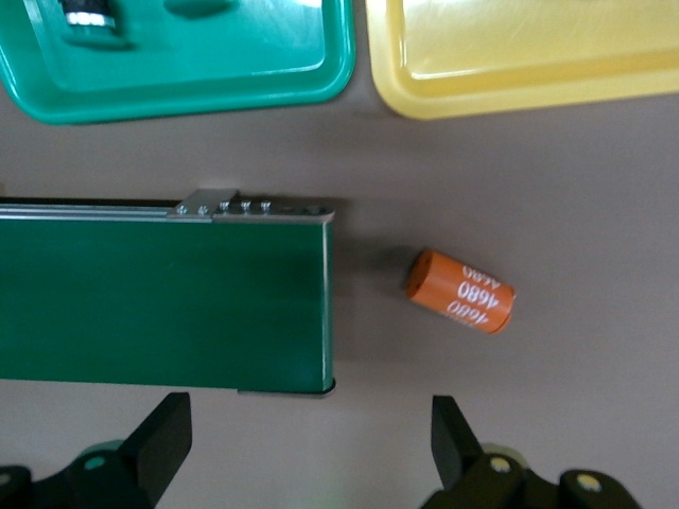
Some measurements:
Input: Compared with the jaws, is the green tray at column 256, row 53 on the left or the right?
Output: left
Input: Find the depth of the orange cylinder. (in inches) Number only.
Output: 12.8
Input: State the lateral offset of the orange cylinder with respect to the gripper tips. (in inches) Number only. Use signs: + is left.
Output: -4.4
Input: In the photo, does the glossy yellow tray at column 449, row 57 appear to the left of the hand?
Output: No.
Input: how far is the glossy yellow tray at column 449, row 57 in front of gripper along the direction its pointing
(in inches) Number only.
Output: 5.7
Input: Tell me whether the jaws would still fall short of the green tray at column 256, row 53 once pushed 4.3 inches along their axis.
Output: Yes.
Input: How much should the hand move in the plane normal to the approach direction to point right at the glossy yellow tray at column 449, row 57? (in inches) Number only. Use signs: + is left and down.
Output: -3.5, -7.3
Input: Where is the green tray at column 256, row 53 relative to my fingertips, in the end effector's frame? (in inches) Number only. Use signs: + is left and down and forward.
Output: 2.0, -7.5, 6.1
